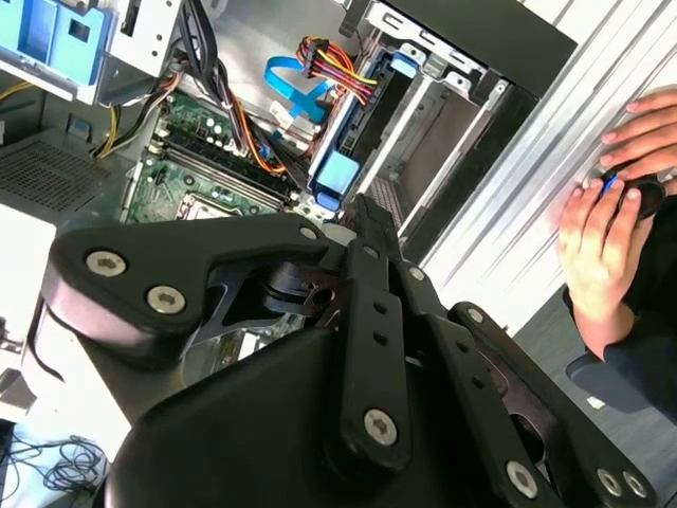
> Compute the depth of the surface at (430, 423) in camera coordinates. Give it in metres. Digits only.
0.081
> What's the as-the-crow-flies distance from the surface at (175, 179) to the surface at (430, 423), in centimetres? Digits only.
42.9
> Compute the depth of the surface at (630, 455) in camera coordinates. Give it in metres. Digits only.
2.112
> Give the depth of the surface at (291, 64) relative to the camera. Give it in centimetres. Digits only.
29.9
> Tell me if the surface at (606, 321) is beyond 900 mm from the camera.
no
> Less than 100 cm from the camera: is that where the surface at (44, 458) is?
no
